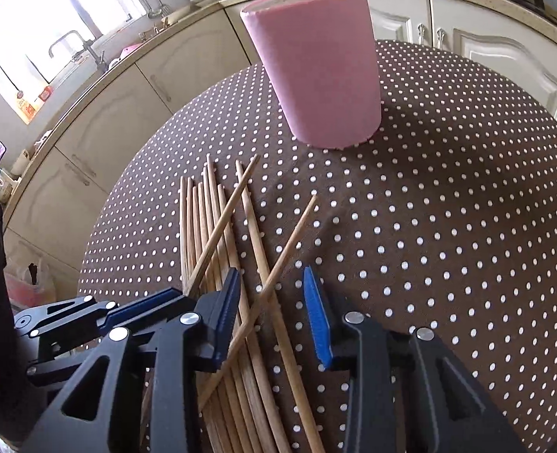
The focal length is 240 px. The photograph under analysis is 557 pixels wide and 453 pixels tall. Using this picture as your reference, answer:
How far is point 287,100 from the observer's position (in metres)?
0.151

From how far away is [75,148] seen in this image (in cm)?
59.3

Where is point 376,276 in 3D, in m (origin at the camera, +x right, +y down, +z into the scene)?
(0.052, 0.027, 0.119)

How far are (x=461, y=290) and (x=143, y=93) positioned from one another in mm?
973

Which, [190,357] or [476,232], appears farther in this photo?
[476,232]

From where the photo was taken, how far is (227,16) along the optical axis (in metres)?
0.675

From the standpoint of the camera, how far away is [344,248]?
13.1 cm

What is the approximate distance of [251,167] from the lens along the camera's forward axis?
0.584ft

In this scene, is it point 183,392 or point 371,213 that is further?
point 371,213

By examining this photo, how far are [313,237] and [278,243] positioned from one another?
0.022 metres

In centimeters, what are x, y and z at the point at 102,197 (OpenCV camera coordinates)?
(-70.6, -10.9, 77.2)

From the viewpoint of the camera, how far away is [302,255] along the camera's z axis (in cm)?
13.8

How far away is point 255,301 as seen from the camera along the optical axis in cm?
12.9

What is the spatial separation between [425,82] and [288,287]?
229mm

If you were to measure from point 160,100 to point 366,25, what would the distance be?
88.9 centimetres

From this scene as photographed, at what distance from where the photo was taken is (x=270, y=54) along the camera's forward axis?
4.64 inches

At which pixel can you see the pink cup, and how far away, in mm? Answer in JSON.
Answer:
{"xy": [318, 70], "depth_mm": 115}

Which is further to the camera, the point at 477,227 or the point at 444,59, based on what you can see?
the point at 444,59
